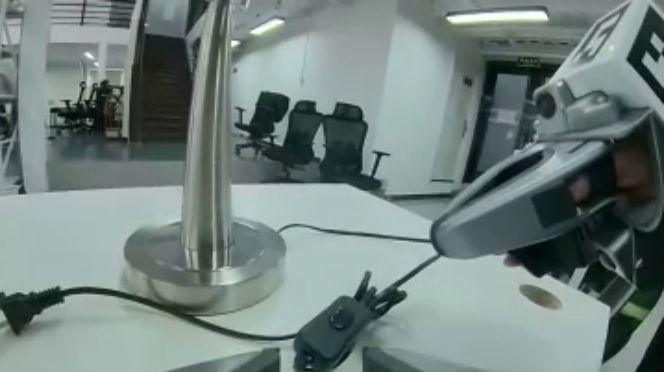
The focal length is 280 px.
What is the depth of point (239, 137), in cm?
405.3
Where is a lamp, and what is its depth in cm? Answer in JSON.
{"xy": [215, 115], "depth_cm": 20.8}
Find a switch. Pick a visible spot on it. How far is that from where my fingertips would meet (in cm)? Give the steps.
Where the fingertips would meet: at (340, 346), depth ≈ 11.0 cm
Switch: at (330, 335), depth ≈ 15.1 cm
Forward = object depth − fingertip depth = 15.1 − 11.0 = 4.1 cm
Right of the fingertips ≈ -0.3 cm
Down from the fingertips ≈ 1.4 cm
Total distance = √(forward² + right² + down²) = √(4.1² + (-0.3)² + 1.4²) = 4.3 cm
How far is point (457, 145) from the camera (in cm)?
433.1
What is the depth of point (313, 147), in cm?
340.2
